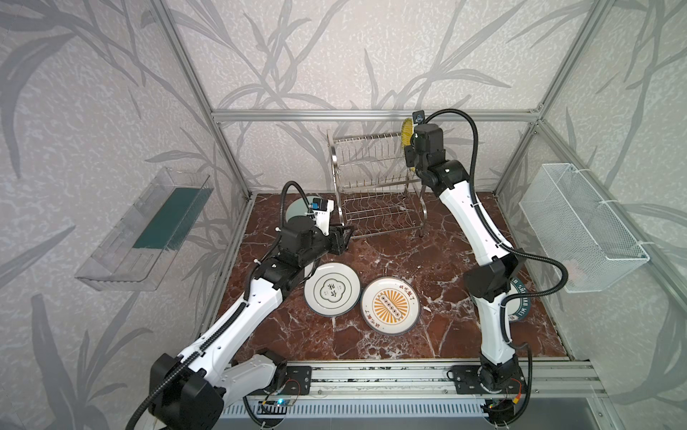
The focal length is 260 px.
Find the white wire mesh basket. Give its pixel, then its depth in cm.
(575, 246), 80.7 cm
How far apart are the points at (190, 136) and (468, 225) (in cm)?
91.3
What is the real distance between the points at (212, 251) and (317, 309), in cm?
48.1
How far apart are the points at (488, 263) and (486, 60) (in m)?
0.698
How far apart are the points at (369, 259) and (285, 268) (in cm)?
50.1
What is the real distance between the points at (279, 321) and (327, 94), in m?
0.792
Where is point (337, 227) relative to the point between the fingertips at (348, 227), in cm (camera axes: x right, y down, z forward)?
-2.4, -0.2, -8.1
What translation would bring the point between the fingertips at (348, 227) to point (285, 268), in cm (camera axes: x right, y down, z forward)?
-12.2, 7.8, -20.0
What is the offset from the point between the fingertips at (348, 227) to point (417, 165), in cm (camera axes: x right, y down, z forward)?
17.6, -15.6, -10.0
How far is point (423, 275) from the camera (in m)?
0.972
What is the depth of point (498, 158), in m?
1.151
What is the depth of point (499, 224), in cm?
113.3
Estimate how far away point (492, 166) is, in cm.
118.8
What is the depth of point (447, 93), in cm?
93.3
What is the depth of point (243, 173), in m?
1.192
